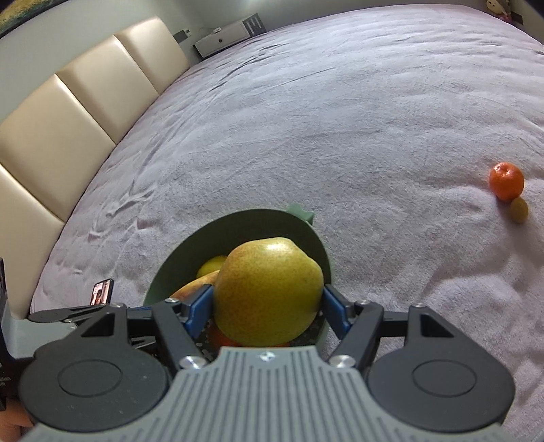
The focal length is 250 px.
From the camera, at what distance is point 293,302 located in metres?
0.113

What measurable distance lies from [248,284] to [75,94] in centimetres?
127.4

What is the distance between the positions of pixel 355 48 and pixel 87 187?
1.160 metres

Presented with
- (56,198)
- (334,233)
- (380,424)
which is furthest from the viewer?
(56,198)

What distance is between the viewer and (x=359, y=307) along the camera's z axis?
0.304 ft

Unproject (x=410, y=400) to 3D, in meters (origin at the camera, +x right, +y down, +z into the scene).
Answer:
(0.032, 0.039, 0.041)

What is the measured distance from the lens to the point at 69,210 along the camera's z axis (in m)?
0.830

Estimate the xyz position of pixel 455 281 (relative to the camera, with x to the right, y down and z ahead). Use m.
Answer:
(0.180, 0.050, 0.193)

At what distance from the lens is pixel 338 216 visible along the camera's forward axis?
29.4 cm

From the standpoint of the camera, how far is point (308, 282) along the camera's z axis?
117mm

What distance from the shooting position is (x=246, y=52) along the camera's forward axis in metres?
1.042

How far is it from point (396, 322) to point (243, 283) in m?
0.068

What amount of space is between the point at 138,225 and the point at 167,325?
1.560 ft

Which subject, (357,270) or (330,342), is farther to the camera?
(357,270)

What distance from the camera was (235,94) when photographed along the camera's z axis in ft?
2.265

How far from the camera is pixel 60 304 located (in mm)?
486

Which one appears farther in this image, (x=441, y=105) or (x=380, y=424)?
(x=441, y=105)

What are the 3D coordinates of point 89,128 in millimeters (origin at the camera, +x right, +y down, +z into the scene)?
(-814, -458, 885)

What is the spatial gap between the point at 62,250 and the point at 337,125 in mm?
910

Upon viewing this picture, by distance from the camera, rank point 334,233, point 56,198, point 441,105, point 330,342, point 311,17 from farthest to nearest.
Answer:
point 311,17 → point 56,198 → point 441,105 → point 334,233 → point 330,342

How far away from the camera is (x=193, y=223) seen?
1.327ft

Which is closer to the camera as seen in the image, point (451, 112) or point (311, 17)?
point (451, 112)

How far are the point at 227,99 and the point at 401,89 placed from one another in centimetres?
50.2
